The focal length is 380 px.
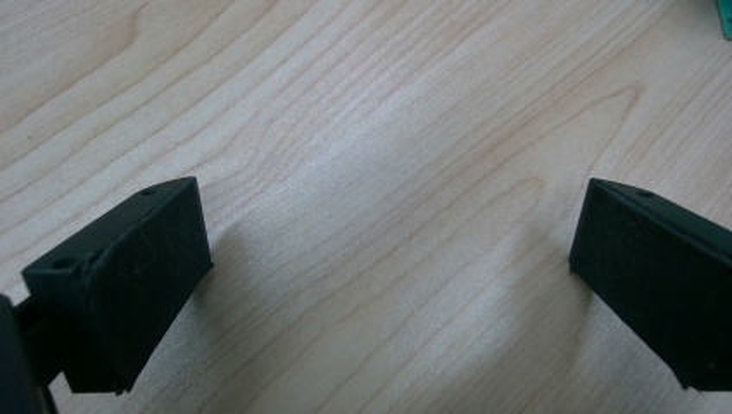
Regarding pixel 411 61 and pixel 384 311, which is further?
pixel 411 61

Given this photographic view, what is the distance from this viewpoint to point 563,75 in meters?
0.12

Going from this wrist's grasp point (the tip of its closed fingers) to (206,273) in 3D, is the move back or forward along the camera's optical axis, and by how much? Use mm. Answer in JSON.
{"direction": "back", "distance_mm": 18}

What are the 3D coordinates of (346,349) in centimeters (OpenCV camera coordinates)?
(-0.5, 3.3, 8.7)

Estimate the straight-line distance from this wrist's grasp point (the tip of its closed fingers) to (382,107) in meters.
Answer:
0.03

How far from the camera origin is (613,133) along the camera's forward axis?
0.11m

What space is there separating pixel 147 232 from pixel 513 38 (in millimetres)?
121

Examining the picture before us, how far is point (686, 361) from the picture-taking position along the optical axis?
6.1cm

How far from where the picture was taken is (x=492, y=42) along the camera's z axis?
12.3 centimetres

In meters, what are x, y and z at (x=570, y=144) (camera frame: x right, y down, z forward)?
(0.060, -0.018, 0.109)

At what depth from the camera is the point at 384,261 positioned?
9.5cm

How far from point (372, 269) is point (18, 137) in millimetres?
108

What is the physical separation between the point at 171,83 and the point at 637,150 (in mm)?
141

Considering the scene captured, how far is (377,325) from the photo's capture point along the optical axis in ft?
0.29

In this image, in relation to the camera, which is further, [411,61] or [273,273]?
[411,61]

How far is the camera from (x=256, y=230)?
98 mm

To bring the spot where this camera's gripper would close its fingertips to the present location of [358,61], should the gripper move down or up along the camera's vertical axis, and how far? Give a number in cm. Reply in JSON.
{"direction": "up", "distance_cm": 4.2}

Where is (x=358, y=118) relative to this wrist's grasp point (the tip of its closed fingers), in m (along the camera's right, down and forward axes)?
(-0.007, -0.022, 0.003)

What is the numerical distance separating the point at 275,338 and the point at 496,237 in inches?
2.39

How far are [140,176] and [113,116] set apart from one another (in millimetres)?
23

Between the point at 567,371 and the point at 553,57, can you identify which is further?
the point at 553,57

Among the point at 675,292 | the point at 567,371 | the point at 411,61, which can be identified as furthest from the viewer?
the point at 411,61

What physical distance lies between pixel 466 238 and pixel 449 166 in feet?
0.07

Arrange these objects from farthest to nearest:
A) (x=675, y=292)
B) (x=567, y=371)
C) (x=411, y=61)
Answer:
(x=411, y=61), (x=567, y=371), (x=675, y=292)

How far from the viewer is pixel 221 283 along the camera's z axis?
0.09m

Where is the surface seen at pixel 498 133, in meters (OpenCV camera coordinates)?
(0.039, -0.022, 0.110)

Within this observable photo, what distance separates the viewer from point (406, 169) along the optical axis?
0.344ft
